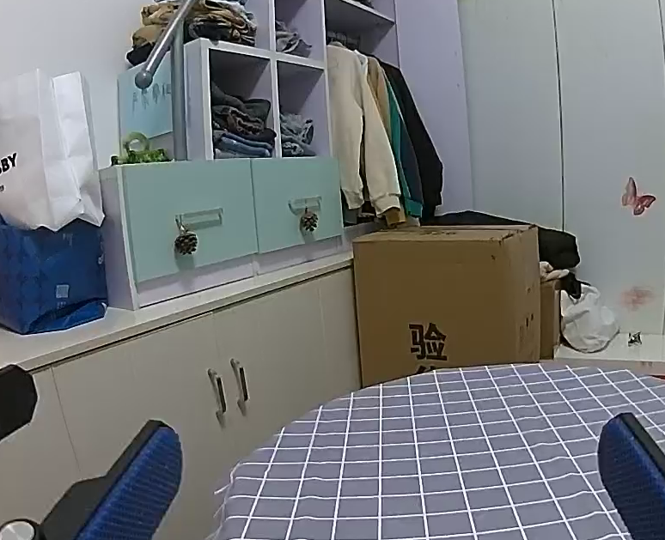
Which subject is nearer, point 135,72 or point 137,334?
point 137,334

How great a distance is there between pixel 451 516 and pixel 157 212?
0.89m

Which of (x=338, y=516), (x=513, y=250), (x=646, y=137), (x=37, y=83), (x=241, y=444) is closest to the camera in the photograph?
(x=338, y=516)

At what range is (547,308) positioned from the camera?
1.58 meters

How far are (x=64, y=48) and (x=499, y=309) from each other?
4.404 ft

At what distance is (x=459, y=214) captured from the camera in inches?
74.52

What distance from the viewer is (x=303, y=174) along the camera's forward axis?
1.46 m

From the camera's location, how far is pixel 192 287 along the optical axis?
117.3 centimetres

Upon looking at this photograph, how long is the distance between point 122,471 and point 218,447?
1082mm

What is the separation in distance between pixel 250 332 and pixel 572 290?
112.5 centimetres

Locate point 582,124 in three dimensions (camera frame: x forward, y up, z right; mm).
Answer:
(1694, 526, 884)

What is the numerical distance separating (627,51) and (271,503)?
183.3 cm

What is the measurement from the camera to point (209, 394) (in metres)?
1.08

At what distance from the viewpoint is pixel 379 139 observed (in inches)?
62.88

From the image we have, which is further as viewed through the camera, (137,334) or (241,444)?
(241,444)

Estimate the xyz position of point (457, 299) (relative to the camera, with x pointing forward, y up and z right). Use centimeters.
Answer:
(132.2, -7.4, 31.7)

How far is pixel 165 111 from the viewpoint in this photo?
1238 mm

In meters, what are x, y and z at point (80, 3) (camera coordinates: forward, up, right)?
(1.225, 0.733, -0.723)

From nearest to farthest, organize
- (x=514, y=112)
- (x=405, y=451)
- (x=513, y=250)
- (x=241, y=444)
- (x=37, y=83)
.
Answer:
1. (x=405, y=451)
2. (x=37, y=83)
3. (x=241, y=444)
4. (x=513, y=250)
5. (x=514, y=112)

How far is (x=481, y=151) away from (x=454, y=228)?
1.869 feet

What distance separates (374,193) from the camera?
1.60 m

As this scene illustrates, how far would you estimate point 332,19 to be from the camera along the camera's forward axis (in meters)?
1.75

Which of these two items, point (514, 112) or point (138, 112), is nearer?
point (138, 112)
